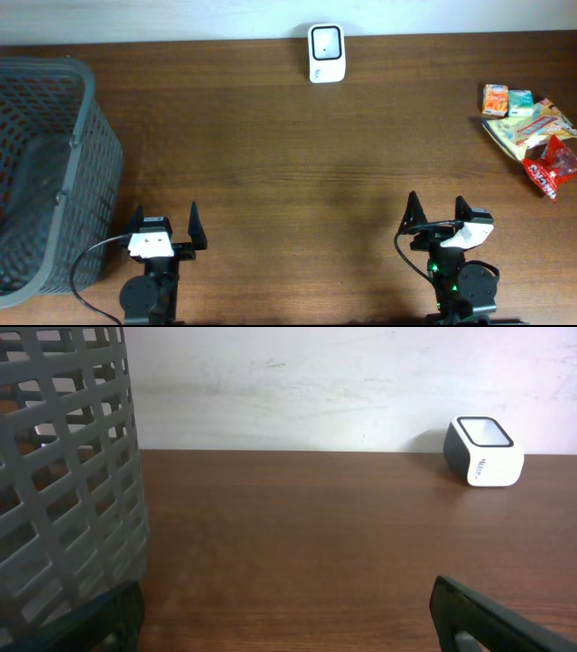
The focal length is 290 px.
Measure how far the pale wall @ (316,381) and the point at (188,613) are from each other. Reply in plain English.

45.9 cm or so.

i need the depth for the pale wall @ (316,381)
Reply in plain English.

It's about 56.5 cm away.

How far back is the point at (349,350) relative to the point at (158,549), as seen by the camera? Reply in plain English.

17.5 cm farther.

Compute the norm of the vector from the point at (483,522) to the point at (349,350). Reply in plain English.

About 36.6 cm, straight-line.

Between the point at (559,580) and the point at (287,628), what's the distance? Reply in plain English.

Close to 30.5 cm.

